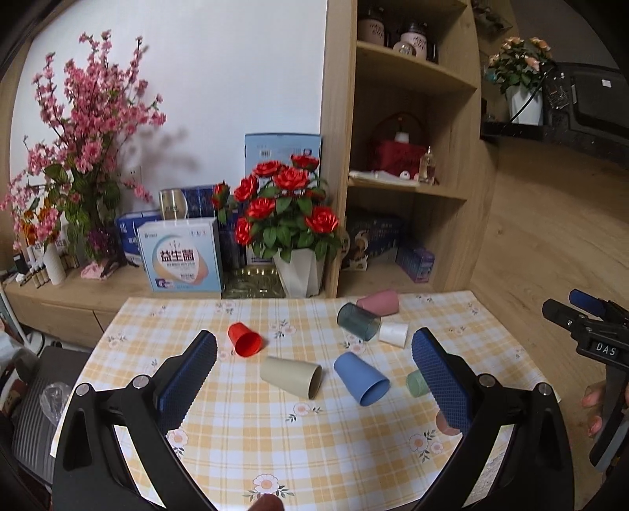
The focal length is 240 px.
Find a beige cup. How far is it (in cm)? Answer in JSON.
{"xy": [291, 376], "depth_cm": 40.2}
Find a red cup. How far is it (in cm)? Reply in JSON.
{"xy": [244, 339], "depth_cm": 52.3}
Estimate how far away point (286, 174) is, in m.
0.520
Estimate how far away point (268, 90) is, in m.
0.761
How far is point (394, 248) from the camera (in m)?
1.017
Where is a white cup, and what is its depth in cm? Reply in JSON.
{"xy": [394, 333], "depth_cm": 53.3}
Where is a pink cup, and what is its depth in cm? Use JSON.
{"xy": [378, 303], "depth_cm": 63.5}
